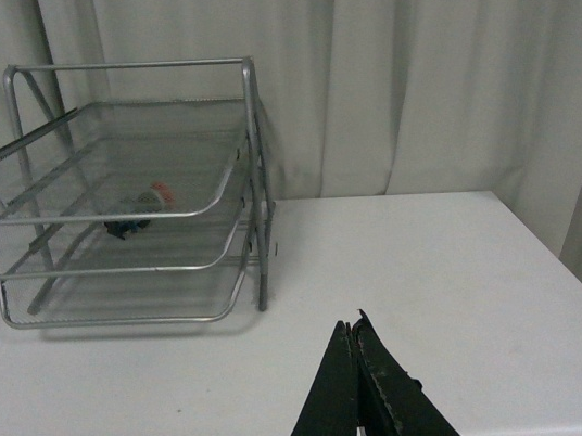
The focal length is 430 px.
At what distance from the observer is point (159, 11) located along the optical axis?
574 mm

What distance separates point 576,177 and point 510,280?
26.5 centimetres

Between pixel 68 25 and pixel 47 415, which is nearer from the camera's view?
pixel 47 415

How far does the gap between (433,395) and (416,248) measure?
243mm

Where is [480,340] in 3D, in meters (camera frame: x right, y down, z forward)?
(0.198, 0.127, 0.441)

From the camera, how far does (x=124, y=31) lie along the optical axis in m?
0.593

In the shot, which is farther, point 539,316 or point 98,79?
point 98,79

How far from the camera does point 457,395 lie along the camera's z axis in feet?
1.263

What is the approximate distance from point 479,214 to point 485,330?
26.0 cm

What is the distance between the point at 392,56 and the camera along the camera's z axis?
0.615 m

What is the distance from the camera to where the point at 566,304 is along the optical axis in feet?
1.585

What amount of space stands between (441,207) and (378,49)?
0.261 metres

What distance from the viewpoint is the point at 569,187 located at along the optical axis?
67.5 centimetres

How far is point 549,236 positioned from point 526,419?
0.448m

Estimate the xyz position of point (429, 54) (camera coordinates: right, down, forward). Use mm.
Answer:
(196, -231, 612)

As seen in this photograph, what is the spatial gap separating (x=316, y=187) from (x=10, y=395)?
0.492 metres

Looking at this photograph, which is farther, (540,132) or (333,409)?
(540,132)

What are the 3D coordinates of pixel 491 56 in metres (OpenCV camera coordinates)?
(0.280, -0.226, 0.604)

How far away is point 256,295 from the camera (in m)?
0.519

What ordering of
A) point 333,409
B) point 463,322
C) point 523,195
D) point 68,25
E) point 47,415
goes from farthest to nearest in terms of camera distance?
point 523,195 → point 68,25 → point 463,322 → point 47,415 → point 333,409

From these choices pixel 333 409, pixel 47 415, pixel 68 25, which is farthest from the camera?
pixel 68 25

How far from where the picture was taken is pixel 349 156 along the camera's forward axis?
69.0cm

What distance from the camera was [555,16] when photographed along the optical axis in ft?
1.943
